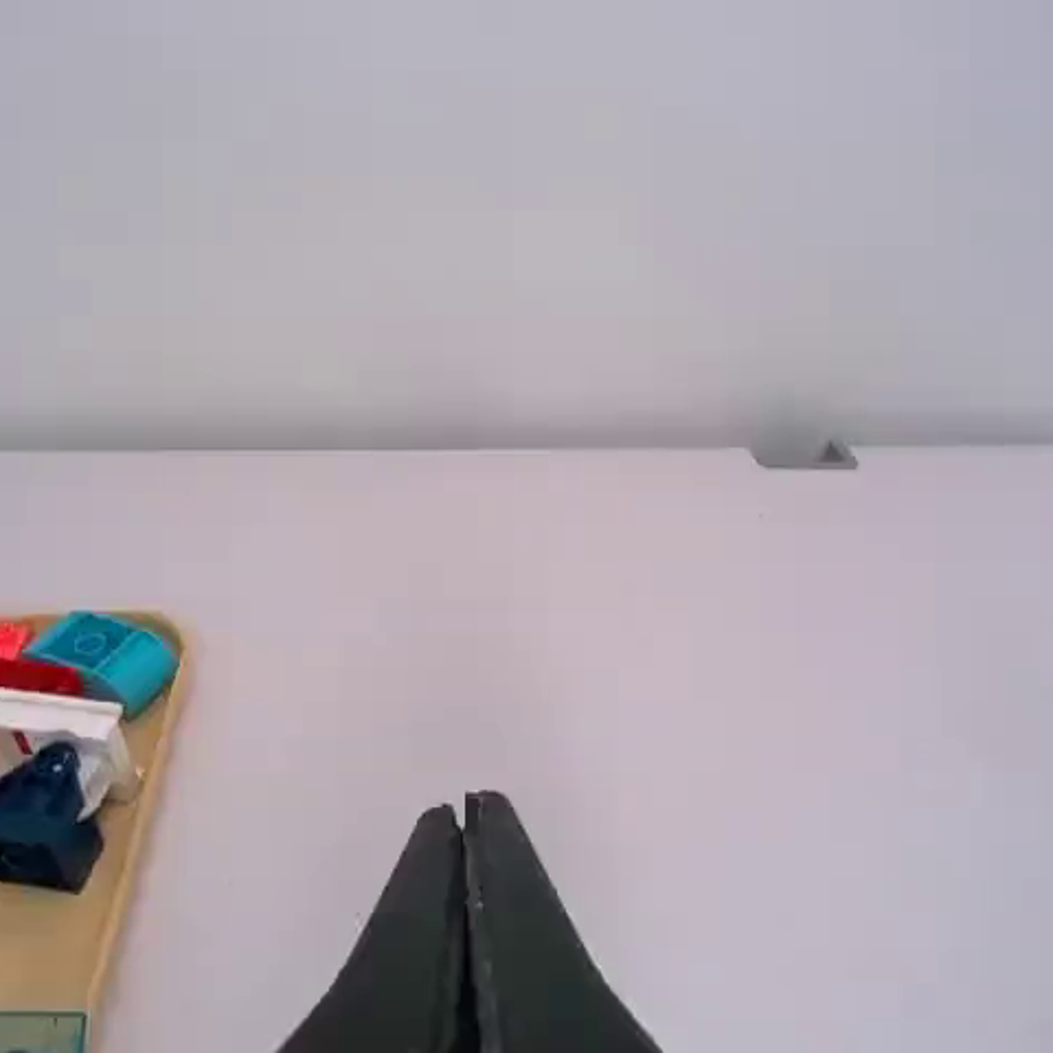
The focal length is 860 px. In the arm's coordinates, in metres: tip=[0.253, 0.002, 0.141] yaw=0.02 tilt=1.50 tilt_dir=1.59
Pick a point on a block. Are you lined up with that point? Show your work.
Block: at (123, 663)
Spot straight below the gripper: below the picture
Offset right in the picture ≈ -0.142 m
Offset up in the picture ≈ 0.218 m
Picture right, in the arm's axes = (cos(yaw), sin(yaw)) = (cos(0.02), sin(0.02)) = (1.000, 0.020)
Picture up, in the arm's axes = (-sin(yaw), cos(yaw)) = (-0.020, 1.000)
Move = offset right * picture right + offset up * picture up = -0.142 * (1.000, 0.020) + 0.218 * (-0.020, 1.000) = (-0.146, 0.215) m
Goal = tip + move = (0.253, 0.002) + (-0.146, 0.215) = (0.107, 0.217) m
Length of the move = sqrt((-0.146)^2 + 0.215^2) = 0.260 m
Lined up (within 0.02 m)? 0.260 >= 0.02, so no
